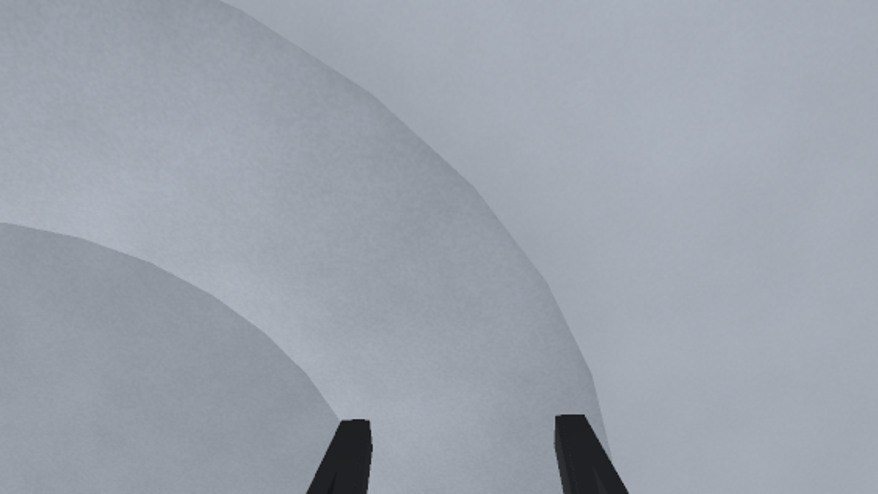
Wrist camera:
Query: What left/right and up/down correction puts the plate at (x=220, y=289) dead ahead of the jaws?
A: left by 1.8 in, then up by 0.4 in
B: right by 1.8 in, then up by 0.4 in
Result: A
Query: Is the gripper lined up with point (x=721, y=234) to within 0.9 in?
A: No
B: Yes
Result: A
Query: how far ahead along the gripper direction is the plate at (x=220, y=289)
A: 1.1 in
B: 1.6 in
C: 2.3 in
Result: A
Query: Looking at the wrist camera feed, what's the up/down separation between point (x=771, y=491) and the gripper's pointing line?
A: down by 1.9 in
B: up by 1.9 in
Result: A
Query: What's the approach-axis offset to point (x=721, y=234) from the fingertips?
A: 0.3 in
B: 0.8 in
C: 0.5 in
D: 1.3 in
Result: D
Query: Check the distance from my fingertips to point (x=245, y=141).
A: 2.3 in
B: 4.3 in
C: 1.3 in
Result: A
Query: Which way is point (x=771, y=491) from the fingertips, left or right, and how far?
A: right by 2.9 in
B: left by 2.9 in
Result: A
